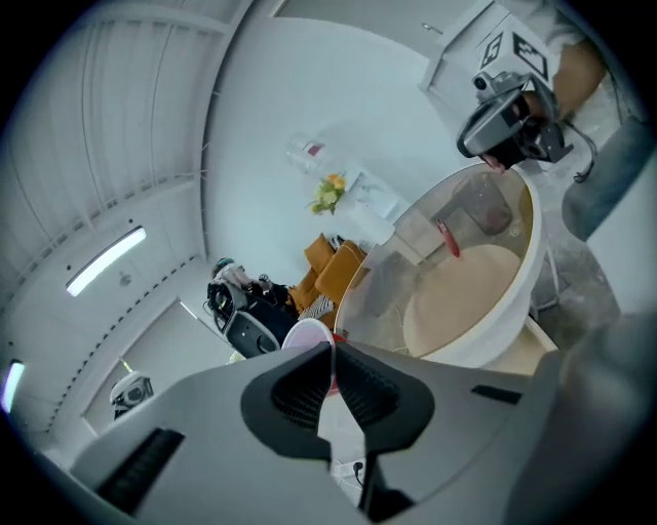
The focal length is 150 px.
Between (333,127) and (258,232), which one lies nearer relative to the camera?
(333,127)

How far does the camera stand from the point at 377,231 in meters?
0.557

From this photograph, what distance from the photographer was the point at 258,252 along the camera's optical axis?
220.7cm

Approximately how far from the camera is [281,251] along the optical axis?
2004mm

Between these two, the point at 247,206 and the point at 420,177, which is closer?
the point at 420,177

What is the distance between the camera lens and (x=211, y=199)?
6.313 ft

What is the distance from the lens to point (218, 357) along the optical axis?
2219 mm

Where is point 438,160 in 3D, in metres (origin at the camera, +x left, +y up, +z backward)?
(-0.782, 0.759, -0.868)

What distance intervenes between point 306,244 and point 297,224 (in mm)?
262

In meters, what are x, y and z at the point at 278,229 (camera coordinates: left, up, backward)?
(0.631, 0.427, -1.793)

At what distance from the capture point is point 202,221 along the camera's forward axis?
2.339 m

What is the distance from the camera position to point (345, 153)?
3.557ft

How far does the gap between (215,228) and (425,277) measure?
303.5cm

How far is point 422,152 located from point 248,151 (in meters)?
1.643

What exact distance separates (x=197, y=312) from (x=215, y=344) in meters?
0.711

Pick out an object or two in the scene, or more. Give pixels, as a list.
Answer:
- thin red cup (304, 333)

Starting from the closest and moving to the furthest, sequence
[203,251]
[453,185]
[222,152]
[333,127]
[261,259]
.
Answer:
1. [453,185]
2. [333,127]
3. [222,152]
4. [261,259]
5. [203,251]

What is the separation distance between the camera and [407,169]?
0.998 m
